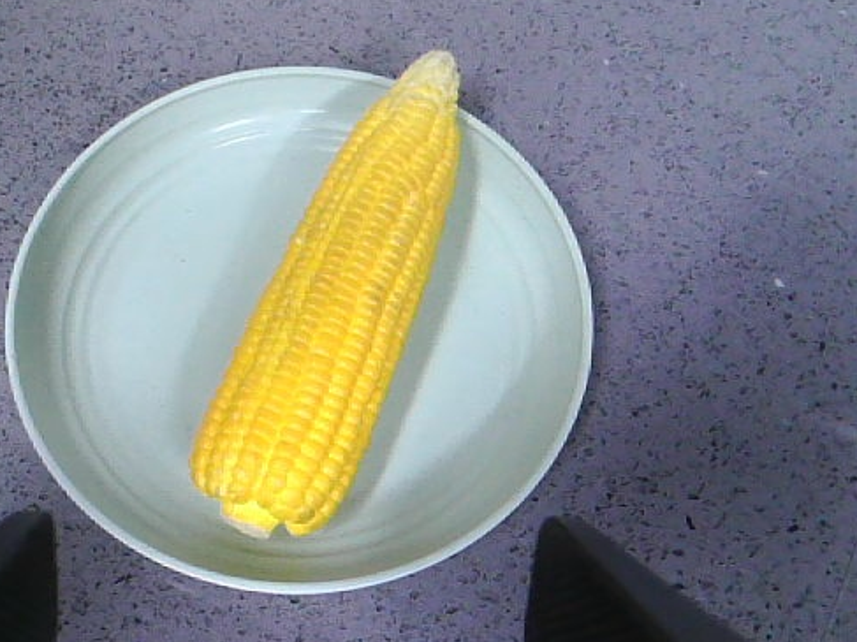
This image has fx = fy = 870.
left or right from the jaws to the pale plate at (153, 243):
left
TCP approach offset of the pale plate at (153, 243) (cm):
21.6
the corn at (291, 415) camera distance (cm):
25.4
